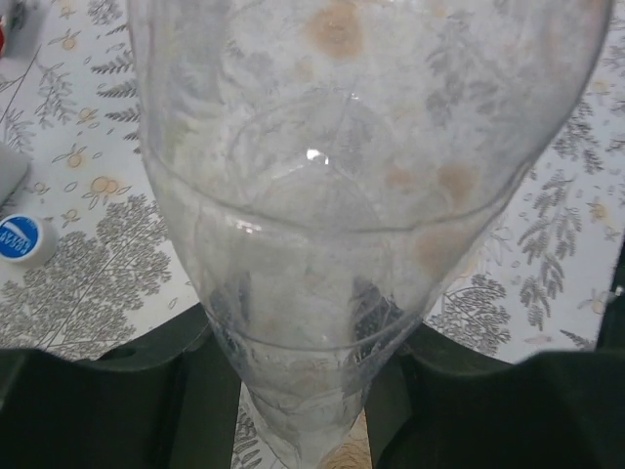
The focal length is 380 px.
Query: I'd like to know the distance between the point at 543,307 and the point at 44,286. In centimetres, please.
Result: 30.6 cm
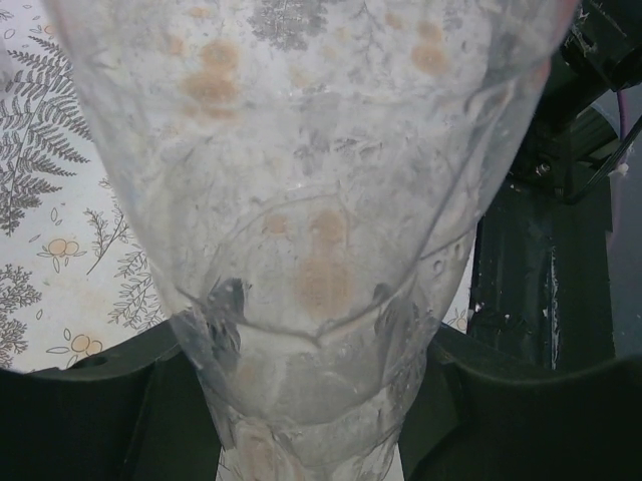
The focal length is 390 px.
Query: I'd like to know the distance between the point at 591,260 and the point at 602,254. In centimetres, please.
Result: 1.6 cm
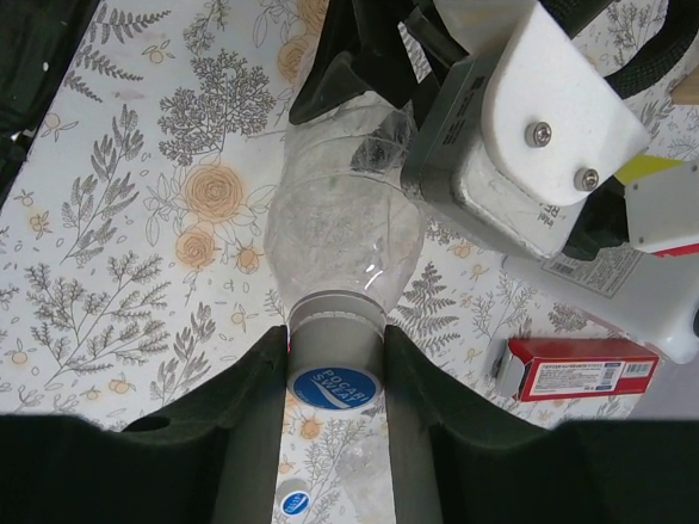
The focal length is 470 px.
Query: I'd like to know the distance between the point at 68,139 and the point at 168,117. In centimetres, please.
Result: 6.1 cm
